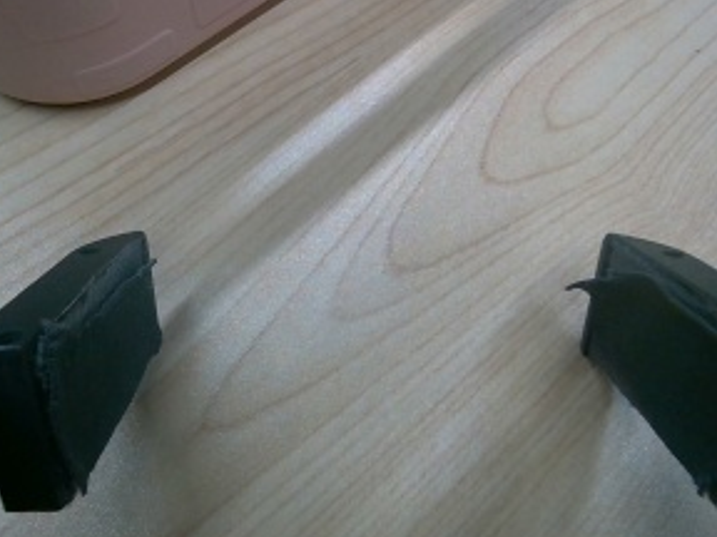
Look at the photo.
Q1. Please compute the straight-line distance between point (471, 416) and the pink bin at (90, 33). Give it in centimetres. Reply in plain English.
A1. The distance is about 10.4 cm.

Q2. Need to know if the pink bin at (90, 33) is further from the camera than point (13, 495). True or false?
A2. True.

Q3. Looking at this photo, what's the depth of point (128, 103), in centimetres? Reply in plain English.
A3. The depth is 12.3 cm.

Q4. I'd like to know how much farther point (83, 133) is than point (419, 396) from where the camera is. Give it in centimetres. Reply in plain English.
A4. Something like 2.0 cm.

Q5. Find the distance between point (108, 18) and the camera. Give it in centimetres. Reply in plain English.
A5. Point (108, 18) sits about 10.5 cm away.

